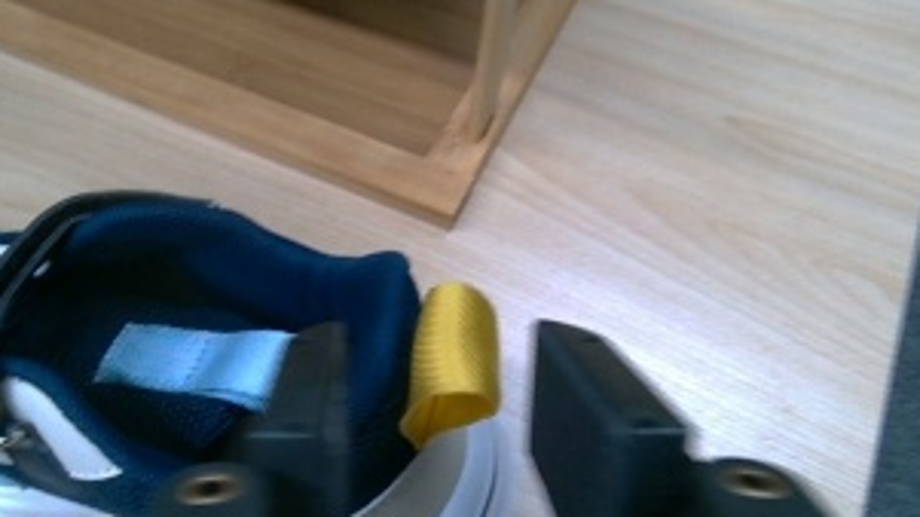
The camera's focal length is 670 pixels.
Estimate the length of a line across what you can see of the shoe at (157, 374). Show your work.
Real size ≈ 7.3 cm
Endpoints: (118, 515), (205, 203)
Size in pixels = sqrt((205 - 118)^2 + (515 - 203)^2) = 324 px
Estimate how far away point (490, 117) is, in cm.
26.1
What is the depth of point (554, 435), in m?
0.090
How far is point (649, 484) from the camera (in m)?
0.072
